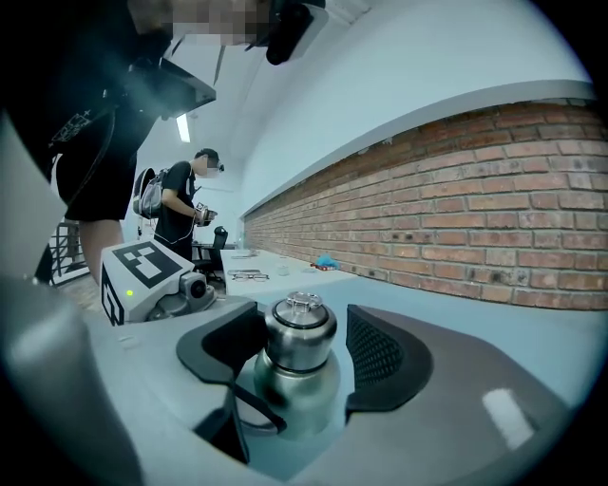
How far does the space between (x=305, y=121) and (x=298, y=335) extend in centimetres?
130.3

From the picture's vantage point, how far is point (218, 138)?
2.422 m

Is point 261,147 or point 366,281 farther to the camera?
point 261,147

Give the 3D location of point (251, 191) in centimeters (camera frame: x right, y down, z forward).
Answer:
(-89.7, -81.2, 228.1)

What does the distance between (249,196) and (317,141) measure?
188.0cm

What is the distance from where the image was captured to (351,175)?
740mm

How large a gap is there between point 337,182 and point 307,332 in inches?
34.67

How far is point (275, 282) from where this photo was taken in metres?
0.653

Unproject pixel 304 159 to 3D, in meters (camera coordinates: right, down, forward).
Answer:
(0.002, -0.557, 0.931)

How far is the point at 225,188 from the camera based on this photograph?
327.8 centimetres

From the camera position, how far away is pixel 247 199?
8.090ft

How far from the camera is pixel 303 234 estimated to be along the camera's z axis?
1.144 m

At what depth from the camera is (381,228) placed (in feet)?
1.966

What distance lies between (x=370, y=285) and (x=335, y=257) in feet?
0.934

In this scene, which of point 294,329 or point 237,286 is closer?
point 294,329

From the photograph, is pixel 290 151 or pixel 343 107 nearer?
pixel 343 107

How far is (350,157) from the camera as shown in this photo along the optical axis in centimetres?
74.3
